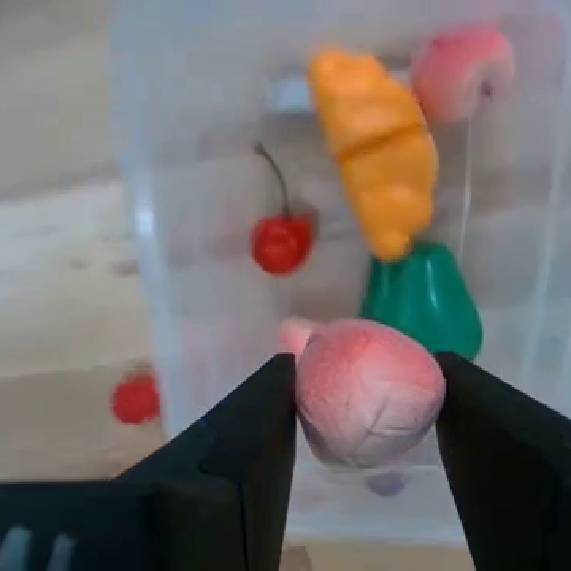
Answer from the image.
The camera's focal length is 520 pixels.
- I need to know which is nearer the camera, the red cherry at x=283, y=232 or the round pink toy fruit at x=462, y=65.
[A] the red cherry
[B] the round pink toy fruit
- B
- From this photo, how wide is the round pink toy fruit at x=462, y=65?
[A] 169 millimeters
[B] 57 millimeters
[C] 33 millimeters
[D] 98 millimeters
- C
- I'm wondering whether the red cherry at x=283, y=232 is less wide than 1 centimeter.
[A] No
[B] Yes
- A
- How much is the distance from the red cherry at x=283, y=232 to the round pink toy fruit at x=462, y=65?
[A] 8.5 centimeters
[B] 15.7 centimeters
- A
